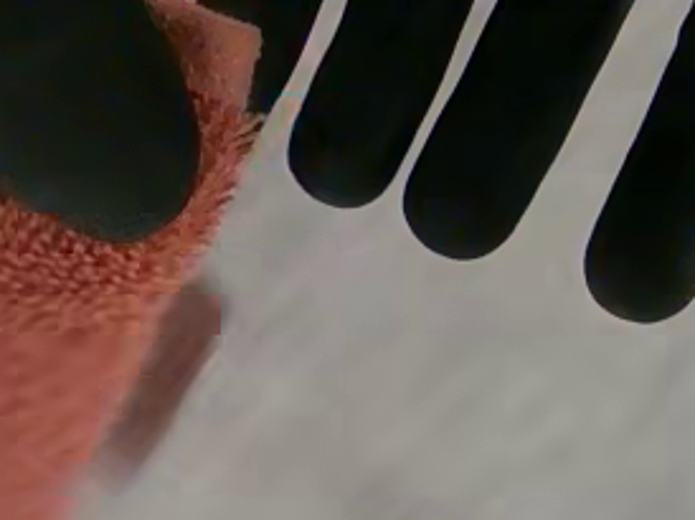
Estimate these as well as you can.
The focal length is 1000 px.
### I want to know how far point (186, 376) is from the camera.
About 57.1 centimetres.

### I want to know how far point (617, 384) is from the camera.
About 52.6 centimetres.

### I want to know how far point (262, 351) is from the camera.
About 56.2 centimetres.

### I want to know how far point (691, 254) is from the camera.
About 11.9 centimetres.

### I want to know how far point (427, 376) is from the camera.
About 54.5 centimetres.

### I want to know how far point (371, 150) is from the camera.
About 13.5 centimetres.

